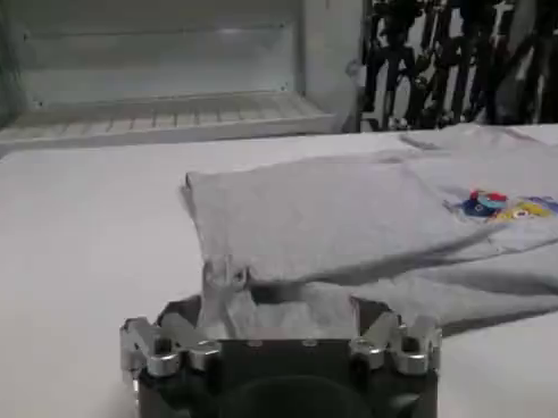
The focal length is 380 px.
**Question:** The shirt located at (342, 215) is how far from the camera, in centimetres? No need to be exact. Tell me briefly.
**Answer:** Roughly 39 centimetres.

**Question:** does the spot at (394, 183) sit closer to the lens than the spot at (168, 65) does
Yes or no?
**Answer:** Yes.

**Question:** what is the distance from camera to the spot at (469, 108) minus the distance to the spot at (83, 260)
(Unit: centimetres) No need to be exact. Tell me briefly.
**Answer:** Estimated 107 centimetres.

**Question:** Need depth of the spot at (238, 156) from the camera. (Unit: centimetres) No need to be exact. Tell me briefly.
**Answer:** Around 56 centimetres.

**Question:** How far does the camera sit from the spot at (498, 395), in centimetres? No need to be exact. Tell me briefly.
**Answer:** Estimated at 21 centimetres.

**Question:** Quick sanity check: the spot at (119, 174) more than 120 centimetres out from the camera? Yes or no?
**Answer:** No.

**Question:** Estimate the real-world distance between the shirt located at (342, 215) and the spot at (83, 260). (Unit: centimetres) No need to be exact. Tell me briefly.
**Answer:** About 25 centimetres.

